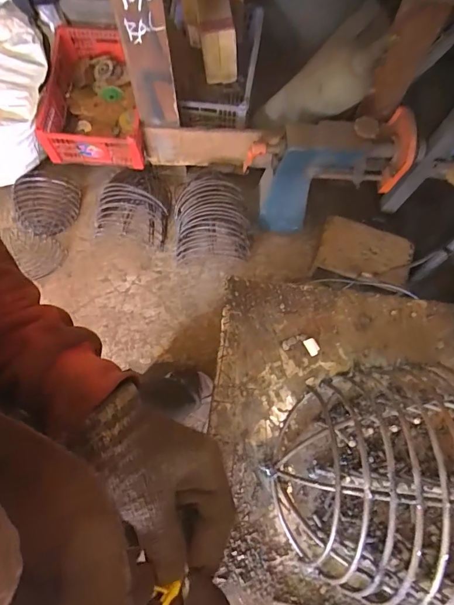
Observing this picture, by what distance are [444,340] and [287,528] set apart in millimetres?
272

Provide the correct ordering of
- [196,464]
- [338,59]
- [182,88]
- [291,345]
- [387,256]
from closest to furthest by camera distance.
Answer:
[196,464], [291,345], [338,59], [387,256], [182,88]

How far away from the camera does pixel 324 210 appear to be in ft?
4.77

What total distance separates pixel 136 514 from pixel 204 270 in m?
1.12

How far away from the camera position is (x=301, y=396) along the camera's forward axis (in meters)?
0.43

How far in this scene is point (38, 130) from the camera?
3.810 feet

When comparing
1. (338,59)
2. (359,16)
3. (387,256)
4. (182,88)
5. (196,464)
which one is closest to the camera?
(196,464)

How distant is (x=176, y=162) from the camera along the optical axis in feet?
4.38

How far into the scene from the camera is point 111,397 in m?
0.28

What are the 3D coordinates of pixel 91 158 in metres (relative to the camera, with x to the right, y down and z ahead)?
(-0.447, -0.474, 1.276)

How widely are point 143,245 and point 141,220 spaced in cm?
8.8

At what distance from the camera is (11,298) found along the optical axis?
0.30 m

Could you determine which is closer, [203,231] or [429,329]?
[429,329]

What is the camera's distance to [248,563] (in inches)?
15.34

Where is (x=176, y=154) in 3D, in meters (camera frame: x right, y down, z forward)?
(-0.170, -0.496, 1.297)

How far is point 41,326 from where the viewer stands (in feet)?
0.96

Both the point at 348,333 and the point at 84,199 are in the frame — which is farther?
the point at 84,199

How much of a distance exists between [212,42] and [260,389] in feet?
3.90

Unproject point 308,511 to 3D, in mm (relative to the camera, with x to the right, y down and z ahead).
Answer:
(85, 218, 402)

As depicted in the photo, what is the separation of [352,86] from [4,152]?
1.05m

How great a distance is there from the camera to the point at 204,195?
4.117ft

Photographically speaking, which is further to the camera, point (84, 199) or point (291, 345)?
point (84, 199)

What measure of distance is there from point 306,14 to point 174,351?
1.08 meters
